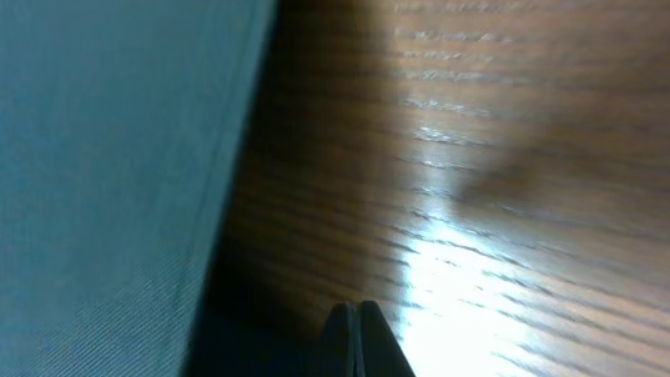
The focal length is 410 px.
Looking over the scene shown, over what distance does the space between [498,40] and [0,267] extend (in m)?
0.149

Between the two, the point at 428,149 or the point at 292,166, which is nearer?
the point at 428,149

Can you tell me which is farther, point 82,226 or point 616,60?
point 82,226

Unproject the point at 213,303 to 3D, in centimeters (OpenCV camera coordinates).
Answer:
(-5.3, 5.1, 18.1)

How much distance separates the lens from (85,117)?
0.120 metres

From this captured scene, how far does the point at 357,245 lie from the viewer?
0.134m

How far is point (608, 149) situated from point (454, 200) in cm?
3.9

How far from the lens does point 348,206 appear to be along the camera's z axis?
131 mm

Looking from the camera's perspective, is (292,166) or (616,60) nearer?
(616,60)

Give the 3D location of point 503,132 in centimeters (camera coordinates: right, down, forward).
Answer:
(4.3, -1.4, 10.1)

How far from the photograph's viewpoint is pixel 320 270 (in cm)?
14.5

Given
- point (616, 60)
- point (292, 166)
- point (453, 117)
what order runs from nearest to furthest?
point (616, 60), point (453, 117), point (292, 166)

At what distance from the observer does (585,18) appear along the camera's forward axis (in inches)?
3.38

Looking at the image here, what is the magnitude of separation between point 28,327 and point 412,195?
109 millimetres

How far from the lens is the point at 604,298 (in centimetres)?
9.9

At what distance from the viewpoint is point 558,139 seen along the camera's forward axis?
3.74 inches

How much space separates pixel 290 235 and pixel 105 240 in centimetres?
6.0

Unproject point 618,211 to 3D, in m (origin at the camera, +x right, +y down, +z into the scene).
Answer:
(0.067, 0.005, 0.092)

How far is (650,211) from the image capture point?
0.089 metres

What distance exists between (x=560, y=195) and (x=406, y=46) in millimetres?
55

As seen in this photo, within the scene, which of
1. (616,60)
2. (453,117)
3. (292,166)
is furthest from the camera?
(292,166)

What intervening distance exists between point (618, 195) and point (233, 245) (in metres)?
0.131

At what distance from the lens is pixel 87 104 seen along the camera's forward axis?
0.398 ft
